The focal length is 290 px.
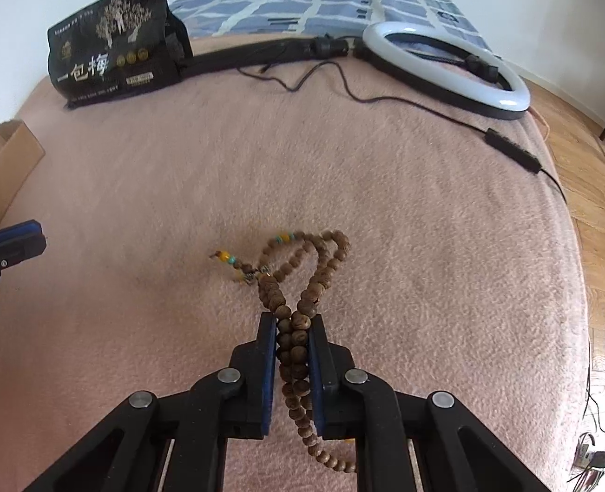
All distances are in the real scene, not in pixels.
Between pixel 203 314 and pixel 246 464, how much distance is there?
93 mm

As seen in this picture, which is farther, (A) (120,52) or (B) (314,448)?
(A) (120,52)

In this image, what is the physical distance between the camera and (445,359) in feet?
0.468

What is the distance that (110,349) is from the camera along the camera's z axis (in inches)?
5.80

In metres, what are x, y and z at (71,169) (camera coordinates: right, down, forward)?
(-0.256, -0.086, 0.232)

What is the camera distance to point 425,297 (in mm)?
161

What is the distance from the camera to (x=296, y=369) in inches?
4.23

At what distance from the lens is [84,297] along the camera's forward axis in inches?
6.46

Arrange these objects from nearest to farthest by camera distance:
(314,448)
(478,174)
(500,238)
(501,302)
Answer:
(314,448)
(501,302)
(500,238)
(478,174)

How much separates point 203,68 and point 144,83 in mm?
83

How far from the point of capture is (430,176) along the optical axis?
0.676 ft

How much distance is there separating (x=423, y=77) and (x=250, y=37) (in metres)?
0.263

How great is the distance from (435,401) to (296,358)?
0.193 ft

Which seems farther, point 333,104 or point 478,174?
point 333,104

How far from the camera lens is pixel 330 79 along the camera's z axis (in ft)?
0.903

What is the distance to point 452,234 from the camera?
181 mm

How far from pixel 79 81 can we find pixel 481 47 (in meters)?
0.747

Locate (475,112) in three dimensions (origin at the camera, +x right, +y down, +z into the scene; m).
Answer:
(0.193, -0.146, 0.249)

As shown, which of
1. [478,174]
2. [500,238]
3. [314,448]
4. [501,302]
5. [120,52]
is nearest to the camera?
[314,448]

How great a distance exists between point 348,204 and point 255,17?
0.523 m

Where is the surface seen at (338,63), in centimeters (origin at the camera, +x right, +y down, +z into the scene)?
(4.6, -22.0, 29.4)

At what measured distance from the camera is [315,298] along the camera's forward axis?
0.126m

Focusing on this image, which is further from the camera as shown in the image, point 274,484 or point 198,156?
point 198,156
